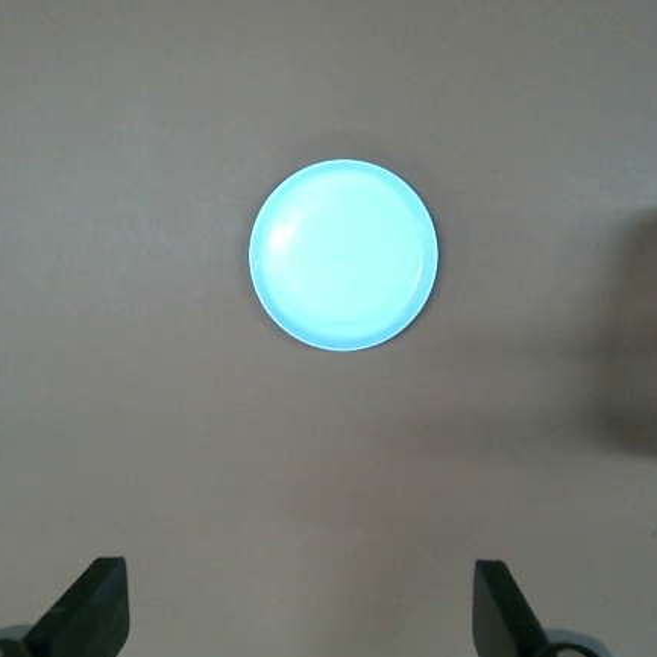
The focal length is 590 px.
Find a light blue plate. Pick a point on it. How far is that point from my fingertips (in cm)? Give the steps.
Where the fingertips would meet: pixel (300, 593), depth ~ 16.4 cm
Light blue plate: pixel (343, 235), depth ~ 58.7 cm
Forward = object depth - fingertip depth = 58.7 - 16.4 = 42.3 cm
Right of the fingertips ~ 1.7 cm
Down from the fingertips ~ -19.7 cm
Straight-line distance = sqrt(forward**2 + right**2 + down**2) = sqrt(42.3**2 + 1.7**2 + (-19.7)**2) = 46.7 cm
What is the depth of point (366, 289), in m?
0.60
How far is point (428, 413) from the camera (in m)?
0.62
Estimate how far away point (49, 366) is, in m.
0.62
